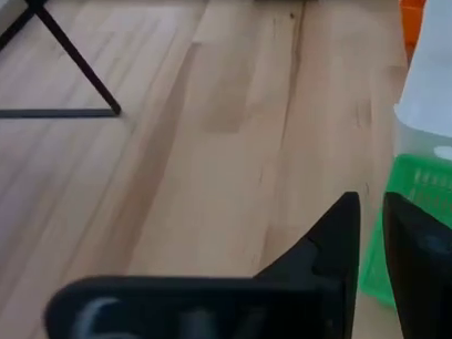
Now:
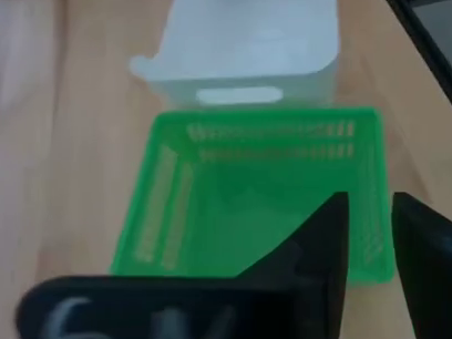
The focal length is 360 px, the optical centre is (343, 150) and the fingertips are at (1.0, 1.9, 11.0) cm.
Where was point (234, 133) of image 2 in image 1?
[446, 184]
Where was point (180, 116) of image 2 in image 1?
[415, 160]
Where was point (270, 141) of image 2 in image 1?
out of view
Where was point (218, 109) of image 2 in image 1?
[447, 163]
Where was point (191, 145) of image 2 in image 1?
[409, 184]
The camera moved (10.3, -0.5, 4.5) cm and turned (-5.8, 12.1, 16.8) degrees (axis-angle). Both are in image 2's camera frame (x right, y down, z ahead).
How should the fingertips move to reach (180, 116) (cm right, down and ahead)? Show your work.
Same point in image 1: (415, 160)
Lens distortion: small
Corrected for the turn = (415, 160) rotated by (5.8, -12.1, -16.8) degrees = (334, 114)
Disparity in x = 334 - 180 = 154 px
Pixels from centre = 334 - 343 = -9 px
Depth = (focal length × move right - pixels from centre × move ahead) / disparity = (360 × 10.3 - (-9) × 4.5) / 154 = (3708 - (-40.5)) / 154 = 3748.5 / 154 = 24.3 cm
Right of the camera ≈ -11.2 cm
Down from the camera ≈ -2.3 cm
Offset = (right, down, depth) - fingertips = (-11.2, -2.3, 24.3) - (1.0, 1.9, 11.0) = (-12.2, -4.2, 13.3) cm
Would the fingertips close on that exact spot? no
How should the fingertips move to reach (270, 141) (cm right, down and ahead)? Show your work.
Same point in image 1: out of view, so can't triangulate
Estimated depth ≈ 26.5 cm
Right of the camera = (x - centre x) × depth / focal length = (270 - 343) × 26.5 / 360 = -5.4 cm
Down from the camera = (y - centre y) × depth / focal length = (141 - 150) × 26.5 / 360 = -0.7 cm
Offset = (right, down, depth) - fingertips = (-5.4, -0.7, 26.5) - (1.0, 1.9, 11.0) = (-6.4, -2.6, 15.5) cm
Would the fingertips close on that exact spot? no
